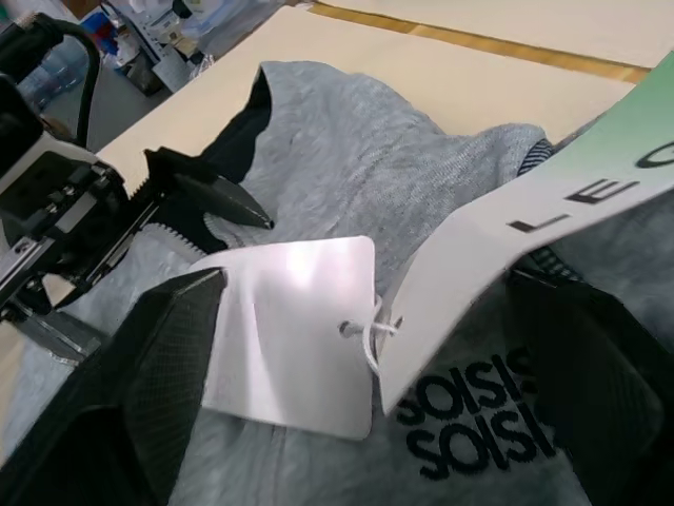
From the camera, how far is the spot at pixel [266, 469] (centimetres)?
10.4 centimetres.
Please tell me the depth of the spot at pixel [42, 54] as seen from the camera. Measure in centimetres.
15.8 centimetres.
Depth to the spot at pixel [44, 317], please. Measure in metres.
0.156 metres.
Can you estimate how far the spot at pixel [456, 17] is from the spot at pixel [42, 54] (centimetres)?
24.5 centimetres.
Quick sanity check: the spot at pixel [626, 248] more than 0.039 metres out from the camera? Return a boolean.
True
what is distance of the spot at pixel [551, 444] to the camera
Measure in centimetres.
8.2 centimetres.
